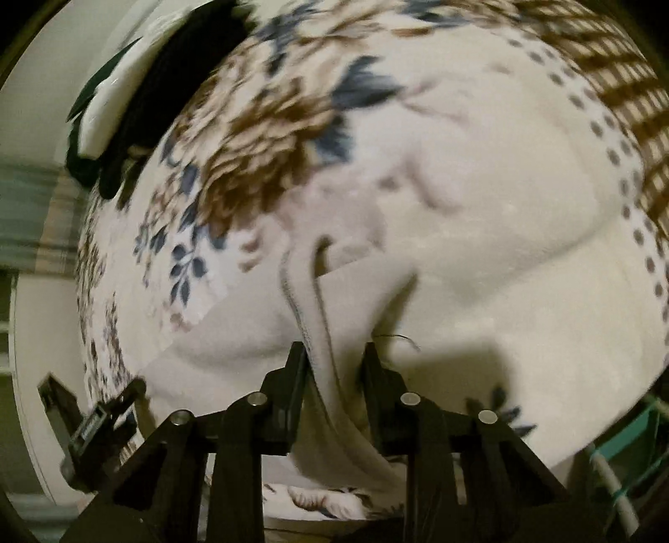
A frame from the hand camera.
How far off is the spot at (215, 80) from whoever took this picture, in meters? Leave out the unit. 0.246
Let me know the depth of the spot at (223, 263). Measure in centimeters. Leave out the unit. 19.4
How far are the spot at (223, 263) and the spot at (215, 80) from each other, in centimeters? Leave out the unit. 27.2
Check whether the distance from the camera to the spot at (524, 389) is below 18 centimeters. yep
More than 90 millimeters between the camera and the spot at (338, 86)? yep
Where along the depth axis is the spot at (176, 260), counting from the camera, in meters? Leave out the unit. 0.236
